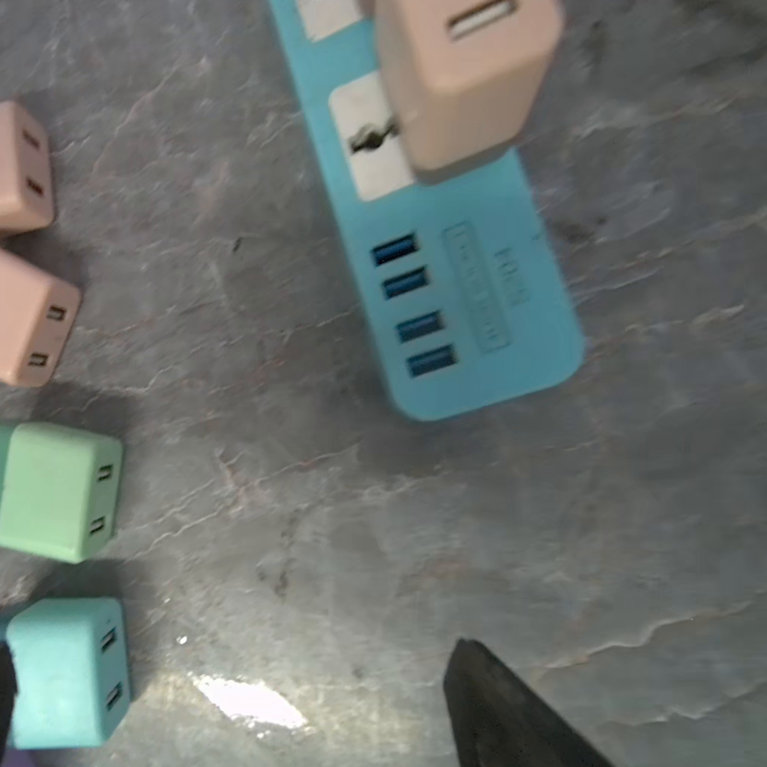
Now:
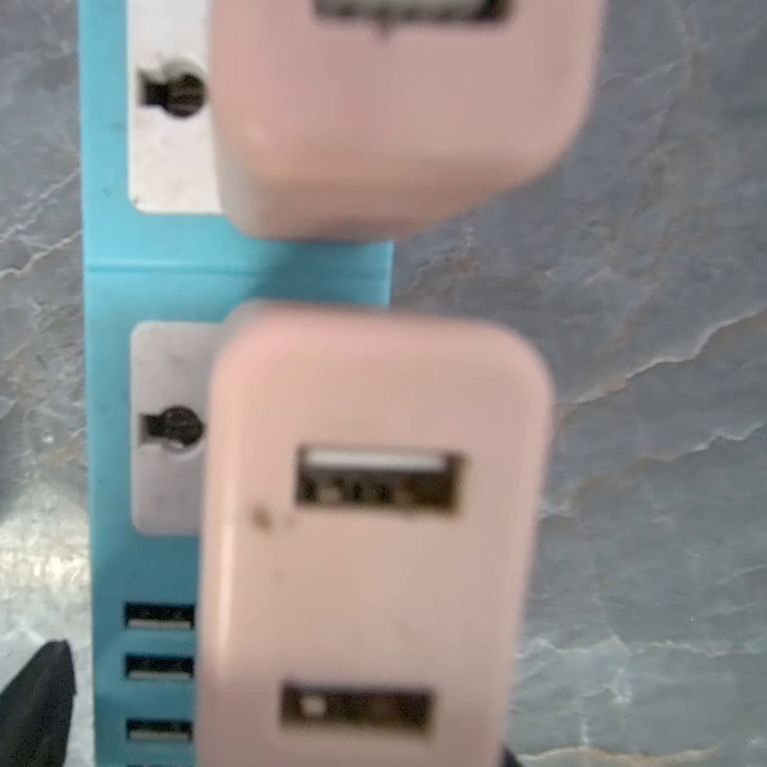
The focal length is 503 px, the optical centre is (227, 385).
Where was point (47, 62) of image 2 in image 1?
[198, 421]
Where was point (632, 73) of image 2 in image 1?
[562, 443]
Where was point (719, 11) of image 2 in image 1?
[621, 407]
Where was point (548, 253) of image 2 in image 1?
[514, 554]
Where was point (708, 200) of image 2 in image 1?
[634, 528]
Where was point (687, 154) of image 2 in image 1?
[612, 496]
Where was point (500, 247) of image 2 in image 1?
[478, 547]
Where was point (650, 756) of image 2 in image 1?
out of view
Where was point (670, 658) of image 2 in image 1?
out of view
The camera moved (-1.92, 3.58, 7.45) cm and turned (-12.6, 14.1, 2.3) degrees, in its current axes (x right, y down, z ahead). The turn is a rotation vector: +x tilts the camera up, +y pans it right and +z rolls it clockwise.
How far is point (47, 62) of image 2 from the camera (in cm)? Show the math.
Match in image 1: (198, 421)
Lens distortion: small, but non-square pixels can throw off triangulation
Depth by eye ≈ 10.3 cm
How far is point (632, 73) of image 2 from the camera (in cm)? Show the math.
Match in image 1: (562, 443)
Lens distortion: small, but non-square pixels can throw off triangulation
Depth by eye ≈ 10.1 cm
